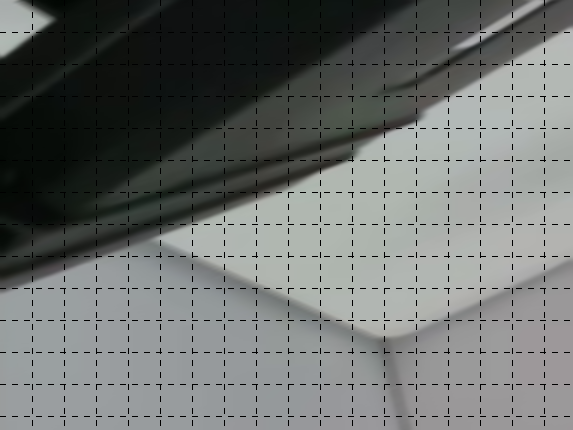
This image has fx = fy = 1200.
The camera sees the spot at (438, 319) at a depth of 93.8 cm.
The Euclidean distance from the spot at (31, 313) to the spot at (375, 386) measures 36.5 cm.
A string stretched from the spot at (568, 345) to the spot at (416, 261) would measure 15.8 cm.
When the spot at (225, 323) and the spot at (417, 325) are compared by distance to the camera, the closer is the spot at (225, 323).
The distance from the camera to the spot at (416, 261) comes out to 81.2 cm.
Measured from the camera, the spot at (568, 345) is 88.5 cm away.
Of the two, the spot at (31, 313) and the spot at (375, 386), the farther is the spot at (375, 386).
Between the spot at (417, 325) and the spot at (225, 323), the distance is 20.6 cm.
